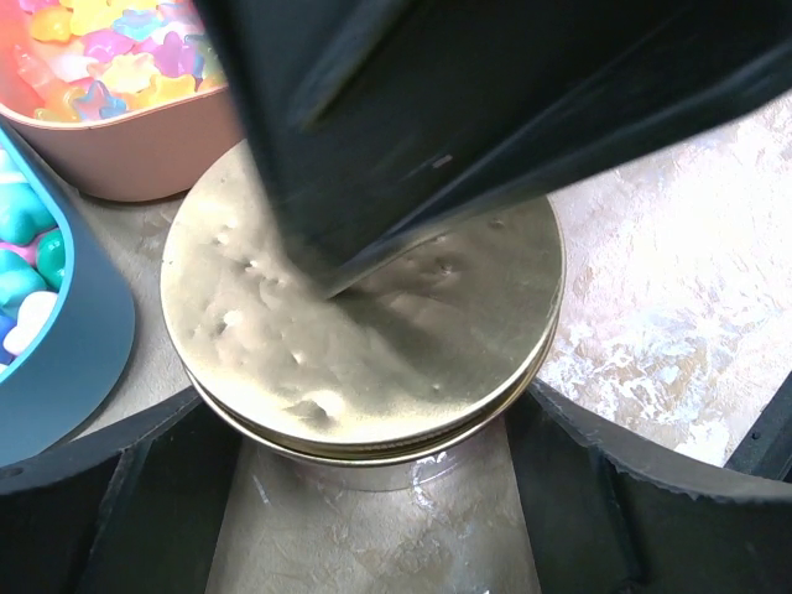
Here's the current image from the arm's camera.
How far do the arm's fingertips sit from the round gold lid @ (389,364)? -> Around 6.4 centimetres.
